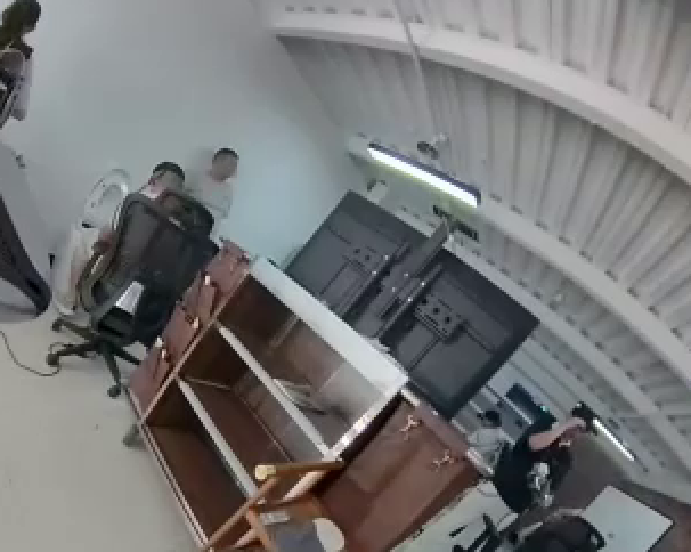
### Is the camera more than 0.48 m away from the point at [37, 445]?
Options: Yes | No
Yes

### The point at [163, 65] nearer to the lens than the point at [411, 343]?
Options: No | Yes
No

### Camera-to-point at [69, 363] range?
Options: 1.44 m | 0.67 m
1.44 m

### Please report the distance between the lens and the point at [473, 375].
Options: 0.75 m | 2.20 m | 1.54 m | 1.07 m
1.54 m

